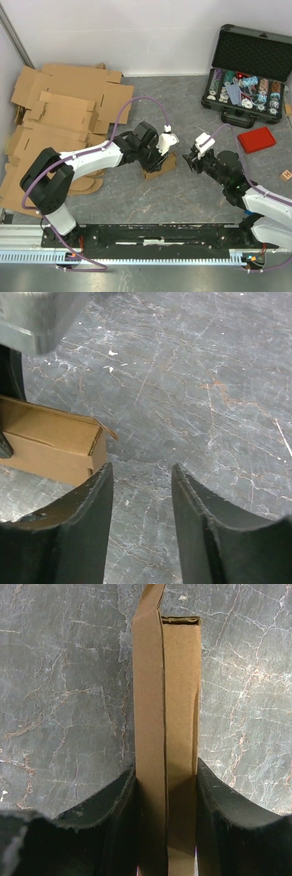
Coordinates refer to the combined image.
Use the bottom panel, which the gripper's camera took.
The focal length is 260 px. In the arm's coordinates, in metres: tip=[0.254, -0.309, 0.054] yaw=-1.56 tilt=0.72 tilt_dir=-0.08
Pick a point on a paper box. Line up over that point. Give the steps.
Paper box: at (164, 693)
Spot straight below the gripper: (167, 763)
Offset right in the picture ≈ -0.004 m
Offset up in the picture ≈ 0.040 m
Picture right, in the arm's axes = (cos(yaw), sin(yaw)) = (cos(-1.56), sin(-1.56)) = (0.011, -1.000)
Picture up, in the arm's axes = (-sin(yaw), cos(yaw)) = (1.000, 0.011)
Move = offset right * picture right + offset up * picture up = -0.004 * (0.011, -1.000) + 0.040 * (1.000, 0.011) = (0.040, 0.004) m
Goal = tip + move = (0.254, -0.309) + (0.040, 0.004) = (0.294, -0.305) m
Length of the move = sqrt(0.040^2 + 0.004^2) = 0.040 m
Lined up before the move (within 0.02 m)? 0.040 >= 0.02, so no
